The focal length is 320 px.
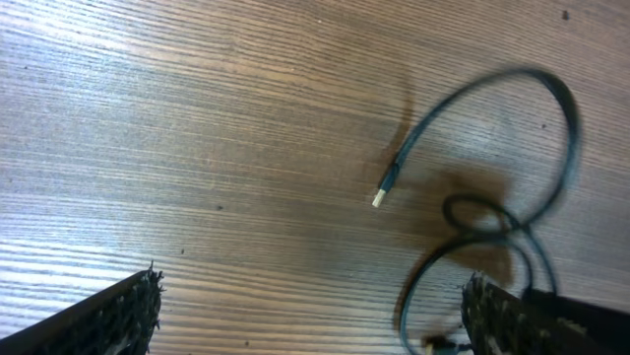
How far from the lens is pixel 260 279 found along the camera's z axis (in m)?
0.232

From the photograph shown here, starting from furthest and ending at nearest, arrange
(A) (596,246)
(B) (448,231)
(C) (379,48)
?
1. (A) (596,246)
2. (B) (448,231)
3. (C) (379,48)

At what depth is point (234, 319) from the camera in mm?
237

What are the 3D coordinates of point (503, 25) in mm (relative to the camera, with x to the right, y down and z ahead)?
(128, -104, 216)

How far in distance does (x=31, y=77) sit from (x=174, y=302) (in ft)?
0.533

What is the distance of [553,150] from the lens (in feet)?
0.816

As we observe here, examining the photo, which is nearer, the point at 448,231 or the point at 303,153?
the point at 303,153

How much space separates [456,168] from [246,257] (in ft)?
0.546

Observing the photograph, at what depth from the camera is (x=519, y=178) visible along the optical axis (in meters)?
0.250

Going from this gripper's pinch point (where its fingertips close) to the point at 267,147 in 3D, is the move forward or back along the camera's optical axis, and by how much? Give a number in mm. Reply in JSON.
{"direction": "forward", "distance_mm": 113}

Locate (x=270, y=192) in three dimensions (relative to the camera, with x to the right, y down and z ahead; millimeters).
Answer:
(-31, 10, 217)

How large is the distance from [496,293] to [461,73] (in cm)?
18.0

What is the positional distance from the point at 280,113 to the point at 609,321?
239mm

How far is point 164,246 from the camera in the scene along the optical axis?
213 mm

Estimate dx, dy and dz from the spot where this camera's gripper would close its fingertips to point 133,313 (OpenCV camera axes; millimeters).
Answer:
(-46, 1, -13)

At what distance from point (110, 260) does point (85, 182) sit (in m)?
0.054

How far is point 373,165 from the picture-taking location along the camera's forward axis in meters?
0.225

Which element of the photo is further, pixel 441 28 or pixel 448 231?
pixel 448 231

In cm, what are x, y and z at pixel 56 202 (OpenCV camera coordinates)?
(-15.9, 1.5, 19.4)

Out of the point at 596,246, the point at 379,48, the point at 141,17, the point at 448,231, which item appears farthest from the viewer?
the point at 596,246

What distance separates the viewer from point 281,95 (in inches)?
7.94

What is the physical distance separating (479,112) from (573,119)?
8.3 centimetres

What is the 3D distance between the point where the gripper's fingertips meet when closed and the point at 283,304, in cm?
16.0

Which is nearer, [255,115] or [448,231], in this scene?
[255,115]

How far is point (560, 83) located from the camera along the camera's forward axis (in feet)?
0.771

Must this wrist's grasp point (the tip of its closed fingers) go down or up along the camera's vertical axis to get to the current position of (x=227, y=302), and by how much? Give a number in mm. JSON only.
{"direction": "down", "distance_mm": 57}

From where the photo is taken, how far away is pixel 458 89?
22.2cm
